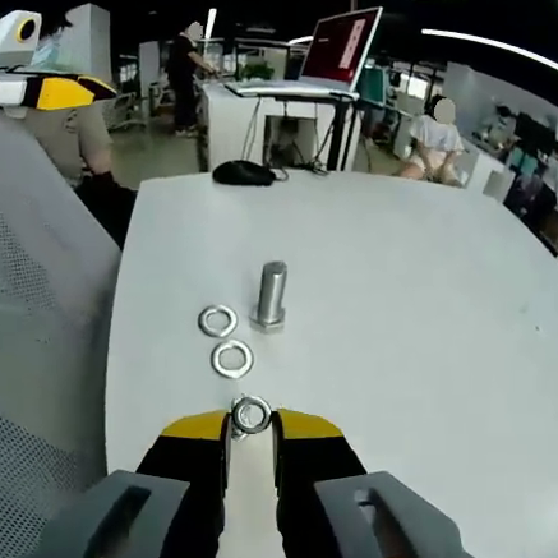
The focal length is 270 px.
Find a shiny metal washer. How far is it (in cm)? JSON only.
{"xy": [218, 309], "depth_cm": 25.7}
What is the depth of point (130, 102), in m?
3.445
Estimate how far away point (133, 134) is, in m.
3.542
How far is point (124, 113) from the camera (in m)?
3.513
